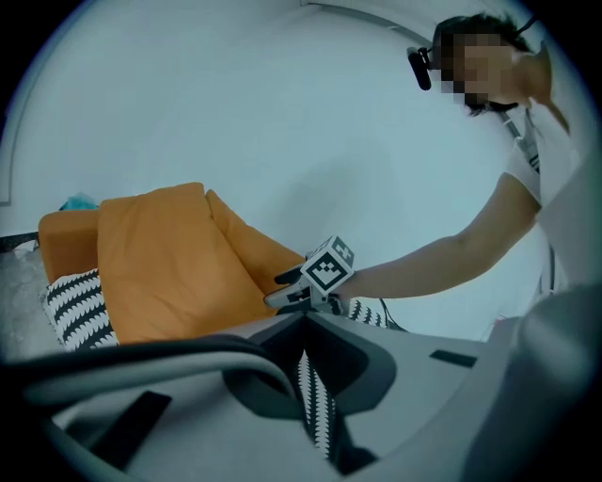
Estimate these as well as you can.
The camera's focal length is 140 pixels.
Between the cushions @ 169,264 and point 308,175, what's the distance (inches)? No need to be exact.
22 inches
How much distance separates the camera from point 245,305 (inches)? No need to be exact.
About 13 inches.
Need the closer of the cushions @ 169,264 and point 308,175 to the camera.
Going with the cushions @ 169,264.
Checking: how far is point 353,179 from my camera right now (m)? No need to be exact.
Maybe 0.55 meters.
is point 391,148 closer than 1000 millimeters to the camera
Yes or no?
yes
